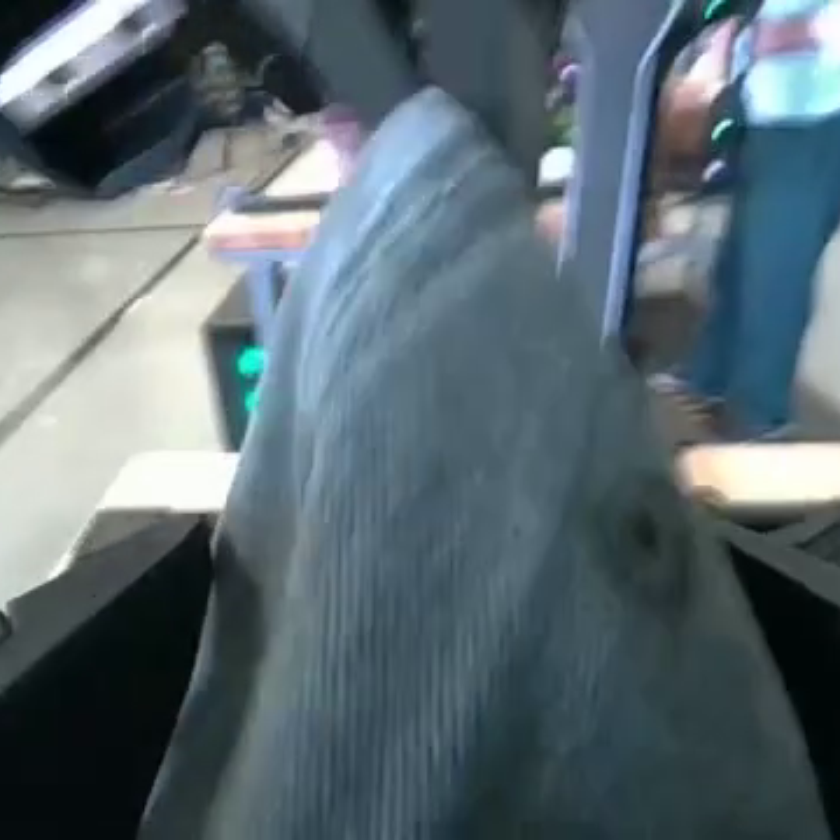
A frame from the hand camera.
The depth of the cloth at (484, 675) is 6.7 centimetres.
